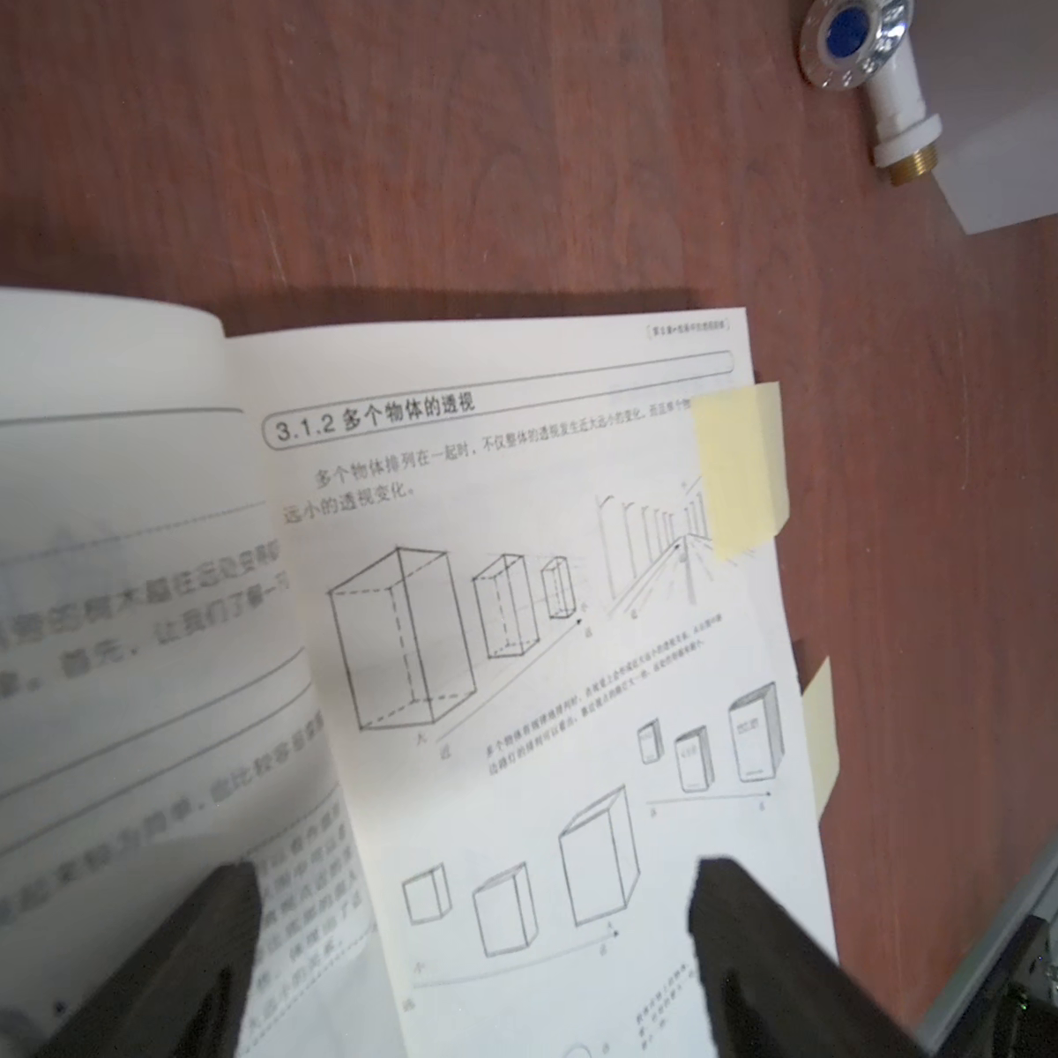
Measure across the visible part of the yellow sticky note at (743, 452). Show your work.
Real size ≈ 5.3 cm
Endpoints: (734, 389), (756, 545)
Size in the image = √((756 - 734)² + (545 - 389)²) = 158 px
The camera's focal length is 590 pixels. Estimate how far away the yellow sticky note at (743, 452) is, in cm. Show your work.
Distance from the camera = focal length × real size / size in the image = 590 × 5.3 / 158 = 19.8 cm
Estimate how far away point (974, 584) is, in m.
0.379
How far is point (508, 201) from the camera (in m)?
0.164
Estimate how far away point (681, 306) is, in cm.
20.8
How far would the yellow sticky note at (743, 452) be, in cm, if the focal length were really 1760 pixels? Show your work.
Distance from the camera = focal length × real size / size in the image = 1760 × 5.3 / 158 = 59.0 cm
